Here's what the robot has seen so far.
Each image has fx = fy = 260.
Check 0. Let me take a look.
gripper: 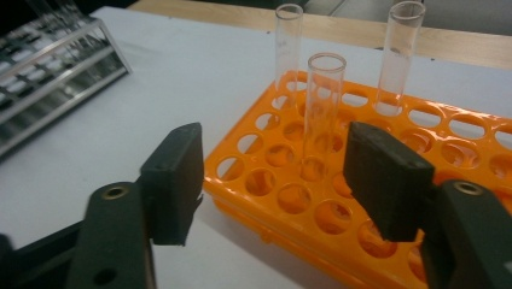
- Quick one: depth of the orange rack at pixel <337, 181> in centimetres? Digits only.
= 14.7
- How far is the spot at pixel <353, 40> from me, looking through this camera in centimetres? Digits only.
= 34.6
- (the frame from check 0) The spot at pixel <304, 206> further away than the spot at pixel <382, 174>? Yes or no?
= yes
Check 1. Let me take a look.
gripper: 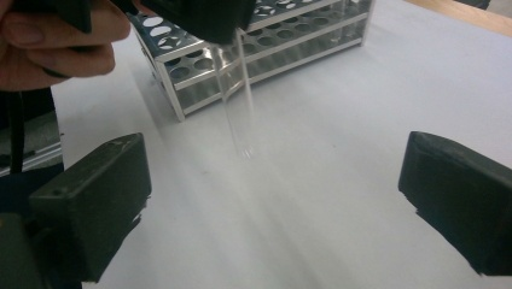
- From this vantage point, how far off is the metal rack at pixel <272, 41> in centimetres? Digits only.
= 26.4
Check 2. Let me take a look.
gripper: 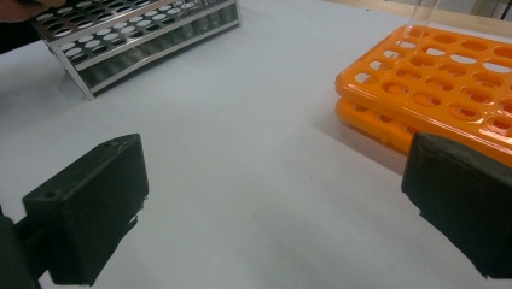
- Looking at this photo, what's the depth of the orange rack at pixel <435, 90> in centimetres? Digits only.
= 18.2
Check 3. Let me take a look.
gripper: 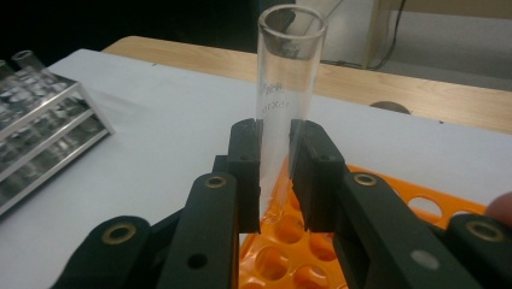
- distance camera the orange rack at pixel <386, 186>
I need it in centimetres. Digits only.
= 7.2
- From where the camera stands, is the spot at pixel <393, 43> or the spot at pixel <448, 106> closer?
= spot at pixel <448, 106>
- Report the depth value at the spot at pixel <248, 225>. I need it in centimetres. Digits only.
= 8.5
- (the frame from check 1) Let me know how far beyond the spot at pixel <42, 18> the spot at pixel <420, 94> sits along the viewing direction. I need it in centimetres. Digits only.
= 12.5
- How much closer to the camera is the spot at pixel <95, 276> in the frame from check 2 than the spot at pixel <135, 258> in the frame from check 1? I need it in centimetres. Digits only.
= 11.4
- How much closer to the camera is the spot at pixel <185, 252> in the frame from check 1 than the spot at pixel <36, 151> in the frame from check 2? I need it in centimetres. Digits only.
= 8.1
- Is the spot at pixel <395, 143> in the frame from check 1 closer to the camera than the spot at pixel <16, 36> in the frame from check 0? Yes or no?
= yes
